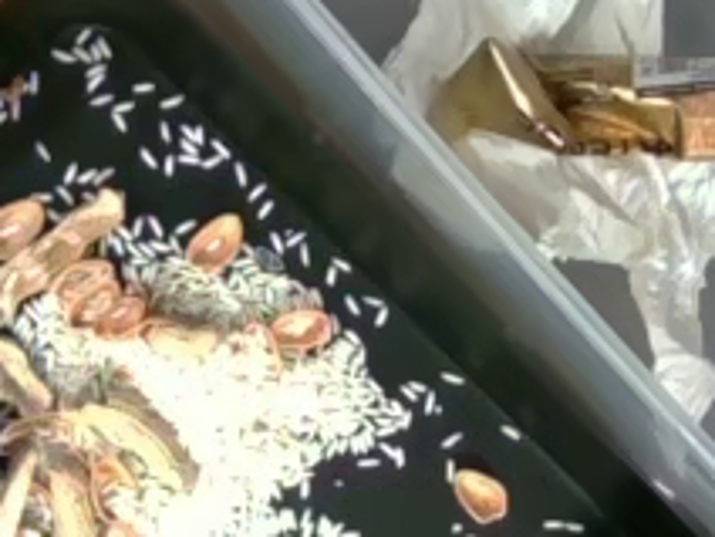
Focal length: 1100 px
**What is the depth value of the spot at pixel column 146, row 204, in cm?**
32.2

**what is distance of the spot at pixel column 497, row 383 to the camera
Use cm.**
34.6

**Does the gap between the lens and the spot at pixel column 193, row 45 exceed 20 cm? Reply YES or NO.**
YES

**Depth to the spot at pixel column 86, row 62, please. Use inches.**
12.5

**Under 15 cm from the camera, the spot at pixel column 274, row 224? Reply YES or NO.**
NO

